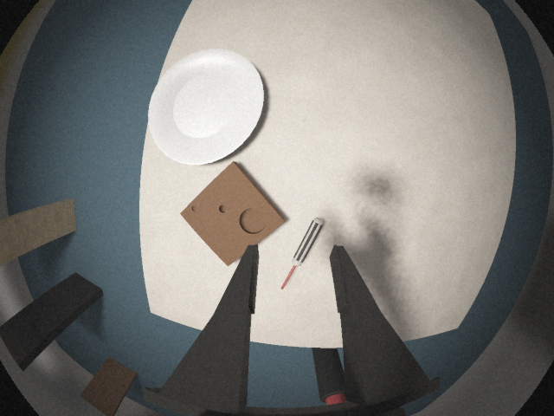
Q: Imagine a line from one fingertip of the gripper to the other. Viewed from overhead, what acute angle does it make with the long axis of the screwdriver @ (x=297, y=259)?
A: About 67°.
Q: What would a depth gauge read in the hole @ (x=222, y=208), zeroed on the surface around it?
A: About 0.6 cm.
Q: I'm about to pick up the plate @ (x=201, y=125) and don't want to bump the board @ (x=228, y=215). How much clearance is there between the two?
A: About 1.1 cm.
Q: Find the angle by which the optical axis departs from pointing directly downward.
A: About 12°.
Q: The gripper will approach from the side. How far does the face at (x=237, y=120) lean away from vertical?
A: About 67°.
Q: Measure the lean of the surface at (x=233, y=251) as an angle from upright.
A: About 90°.
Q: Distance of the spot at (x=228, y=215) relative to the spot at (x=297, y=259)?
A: About 11.2 cm.
